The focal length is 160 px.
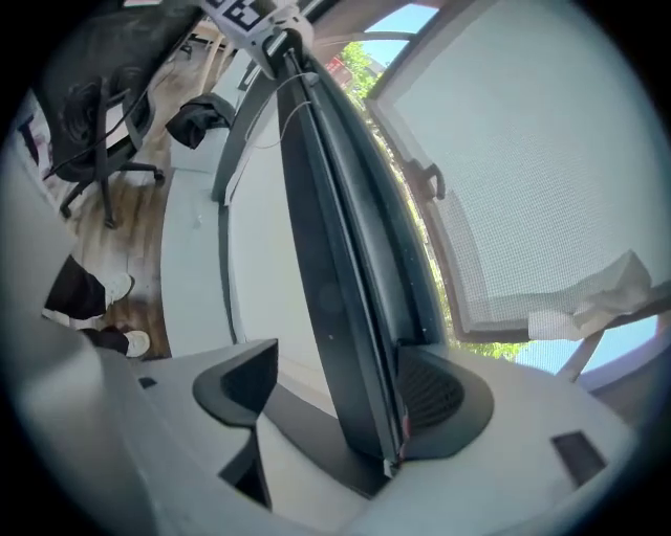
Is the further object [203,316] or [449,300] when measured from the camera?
[203,316]

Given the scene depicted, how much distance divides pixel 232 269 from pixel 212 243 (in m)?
0.185

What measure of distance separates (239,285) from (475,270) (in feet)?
2.864

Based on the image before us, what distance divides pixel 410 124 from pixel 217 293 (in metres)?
1.032

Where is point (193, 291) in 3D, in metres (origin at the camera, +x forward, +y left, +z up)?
(0.615, 0.698, -0.136)

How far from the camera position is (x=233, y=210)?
76.1 centimetres

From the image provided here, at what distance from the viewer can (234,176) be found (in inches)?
25.61

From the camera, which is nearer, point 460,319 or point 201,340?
point 460,319

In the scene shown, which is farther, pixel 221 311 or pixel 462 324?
pixel 221 311

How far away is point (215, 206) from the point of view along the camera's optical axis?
764 mm

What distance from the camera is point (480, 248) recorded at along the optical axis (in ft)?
0.888

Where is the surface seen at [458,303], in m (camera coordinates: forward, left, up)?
(0.301, -0.275, -0.089)

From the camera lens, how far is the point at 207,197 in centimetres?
74.3

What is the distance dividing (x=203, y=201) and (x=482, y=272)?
48.67 inches

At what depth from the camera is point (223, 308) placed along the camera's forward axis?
679 millimetres

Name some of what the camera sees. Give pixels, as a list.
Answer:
- bar (337,208)

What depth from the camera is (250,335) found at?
0.641 m

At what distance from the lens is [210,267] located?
688 millimetres
